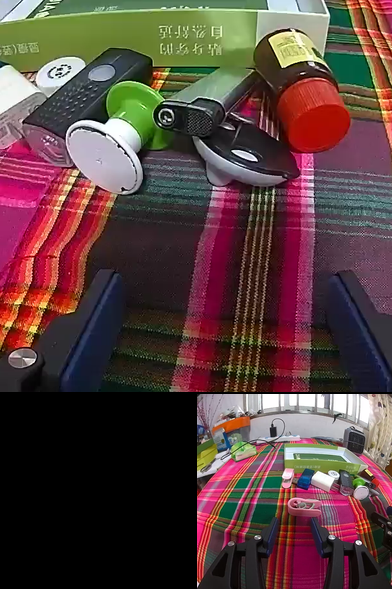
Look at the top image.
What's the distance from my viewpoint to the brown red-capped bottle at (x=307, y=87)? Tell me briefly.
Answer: About 15.3 cm from the camera.
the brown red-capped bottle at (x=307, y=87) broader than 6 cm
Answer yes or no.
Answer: No
